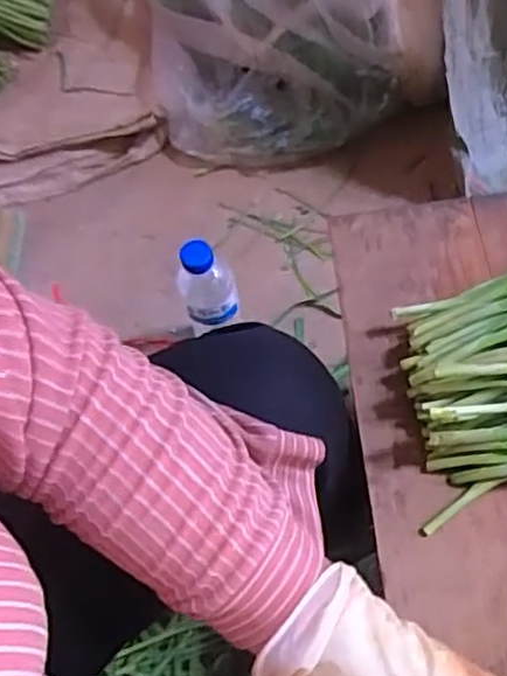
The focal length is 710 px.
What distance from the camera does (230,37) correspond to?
1.03 m

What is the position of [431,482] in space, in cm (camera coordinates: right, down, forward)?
(12.1, 9.8, 47.1)

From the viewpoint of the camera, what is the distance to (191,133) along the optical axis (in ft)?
3.46

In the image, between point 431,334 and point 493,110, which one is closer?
point 431,334

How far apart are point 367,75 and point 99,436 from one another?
78.9cm

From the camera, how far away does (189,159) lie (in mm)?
1057

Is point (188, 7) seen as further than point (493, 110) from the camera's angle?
Yes

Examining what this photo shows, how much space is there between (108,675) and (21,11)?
3.105 feet

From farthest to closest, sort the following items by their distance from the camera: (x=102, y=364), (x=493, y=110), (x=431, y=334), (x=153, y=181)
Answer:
(x=153, y=181) → (x=493, y=110) → (x=431, y=334) → (x=102, y=364)

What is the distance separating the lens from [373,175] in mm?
1086

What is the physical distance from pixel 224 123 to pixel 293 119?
3.81 inches

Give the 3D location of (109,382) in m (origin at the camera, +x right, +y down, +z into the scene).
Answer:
(-0.062, 0.019, 0.333)

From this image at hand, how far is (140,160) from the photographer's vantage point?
107.3 centimetres

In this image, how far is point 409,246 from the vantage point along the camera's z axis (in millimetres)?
556

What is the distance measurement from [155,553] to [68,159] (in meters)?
0.85

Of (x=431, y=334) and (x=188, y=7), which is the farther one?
(x=188, y=7)

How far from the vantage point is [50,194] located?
1070 millimetres

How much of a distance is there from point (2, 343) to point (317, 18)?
2.572 feet

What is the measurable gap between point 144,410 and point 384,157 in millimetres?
824

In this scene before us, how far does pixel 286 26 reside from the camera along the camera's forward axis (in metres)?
0.97

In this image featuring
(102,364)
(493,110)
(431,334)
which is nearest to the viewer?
(102,364)

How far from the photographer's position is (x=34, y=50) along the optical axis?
1170 mm

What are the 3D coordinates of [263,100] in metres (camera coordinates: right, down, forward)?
(0.018, -0.331, 0.997)
